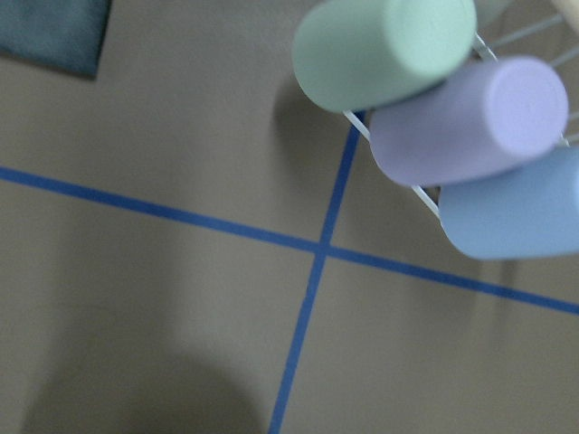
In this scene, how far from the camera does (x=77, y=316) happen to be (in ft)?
1.12

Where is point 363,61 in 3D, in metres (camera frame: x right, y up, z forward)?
(0.038, 0.081, 0.220)

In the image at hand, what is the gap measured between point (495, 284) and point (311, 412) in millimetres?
205

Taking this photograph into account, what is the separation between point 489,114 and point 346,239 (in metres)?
0.18

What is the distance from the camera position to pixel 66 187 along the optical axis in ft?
1.10

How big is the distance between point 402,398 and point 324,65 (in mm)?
300

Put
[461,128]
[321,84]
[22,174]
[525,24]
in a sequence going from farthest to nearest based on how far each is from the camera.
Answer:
[525,24] → [22,174] → [321,84] → [461,128]

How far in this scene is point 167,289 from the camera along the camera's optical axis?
0.35 metres

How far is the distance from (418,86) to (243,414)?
11.83 inches

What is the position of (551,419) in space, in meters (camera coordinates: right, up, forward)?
(0.253, -0.198, 0.403)

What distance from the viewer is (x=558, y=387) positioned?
402 millimetres

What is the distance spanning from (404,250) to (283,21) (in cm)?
22.3

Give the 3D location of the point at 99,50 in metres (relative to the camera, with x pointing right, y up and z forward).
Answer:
(-0.150, 0.130, 0.328)

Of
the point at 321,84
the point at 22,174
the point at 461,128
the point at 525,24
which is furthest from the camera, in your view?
the point at 525,24

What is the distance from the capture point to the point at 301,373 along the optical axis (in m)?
0.37

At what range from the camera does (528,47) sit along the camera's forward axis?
375mm

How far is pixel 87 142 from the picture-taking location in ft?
1.10

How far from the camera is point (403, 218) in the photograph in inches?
14.64

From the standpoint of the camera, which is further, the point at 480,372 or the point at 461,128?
the point at 480,372

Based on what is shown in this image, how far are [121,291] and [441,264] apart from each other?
278 mm

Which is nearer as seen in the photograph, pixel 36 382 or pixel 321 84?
pixel 321 84

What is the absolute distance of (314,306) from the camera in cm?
36.6

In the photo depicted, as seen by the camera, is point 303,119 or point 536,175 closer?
point 536,175
